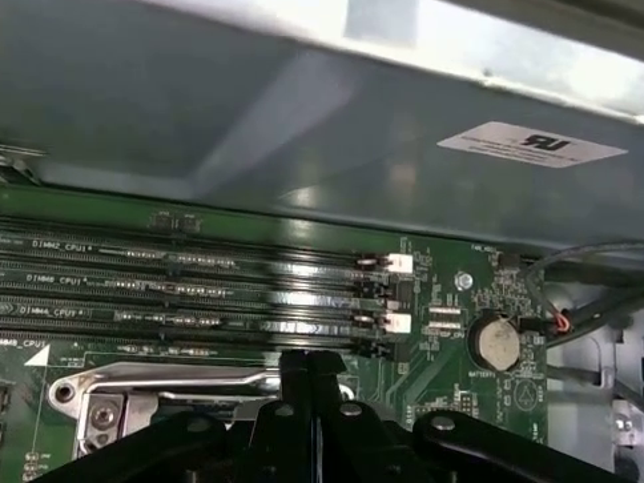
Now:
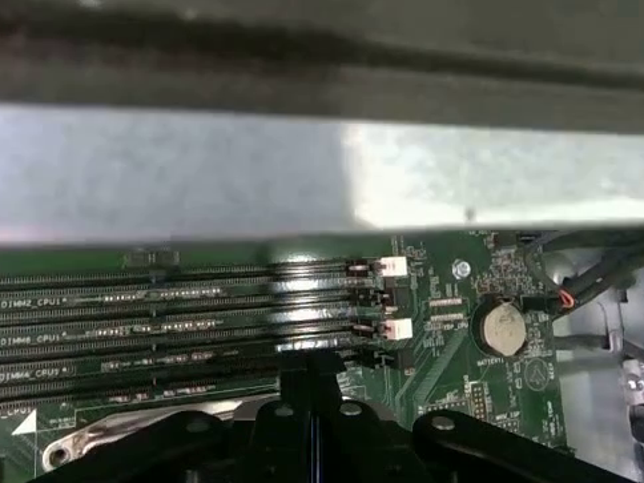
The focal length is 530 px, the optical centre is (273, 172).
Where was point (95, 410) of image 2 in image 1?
[103, 355]
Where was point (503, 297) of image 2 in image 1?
[501, 313]
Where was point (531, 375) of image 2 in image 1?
[520, 395]
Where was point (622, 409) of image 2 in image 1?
[607, 448]
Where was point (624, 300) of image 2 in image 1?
[620, 340]
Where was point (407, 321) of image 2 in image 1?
[407, 317]
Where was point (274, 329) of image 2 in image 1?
[279, 308]
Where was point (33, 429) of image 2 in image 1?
[45, 363]
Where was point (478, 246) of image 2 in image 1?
[482, 262]
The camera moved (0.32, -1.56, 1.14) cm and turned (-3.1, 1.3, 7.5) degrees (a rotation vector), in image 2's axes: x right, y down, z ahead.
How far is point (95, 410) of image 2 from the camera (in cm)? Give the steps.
In image 1: (103, 355)
Lens distortion: small
With the camera's turn undone = (103, 355) rotated by (3.1, -1.3, -7.5) degrees = (116, 346)
Disparity in y = 346 - 410 = -64 px
Pixels from centre = 346 - 172 = 174 px
Depth = (focal length * move down - pixels from centre * move ahead) / disparity = (530 * (-1.56) - 174 * 1.14) / (-64) = (-826.8 - 198.36) / (-64) = -1025.16 / (-64) = 16.0 cm
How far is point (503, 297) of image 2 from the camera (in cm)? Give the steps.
In image 1: (501, 313)
Lens distortion: small
With the camera's turn undone = (501, 313) rotated by (3.1, -1.3, -7.5) degrees = (499, 252)
Disparity in y = 252 - 297 = -45 px
Pixels from centre = 252 - 172 = 80 px
Depth = (focal length * move down - pixels from centre * move ahead) / disparity = (530 * (-1.56) - 80 * 1.14) / (-45) = (-826.8 - 91.2) / (-45) = -918 / (-45) = 20.4 cm
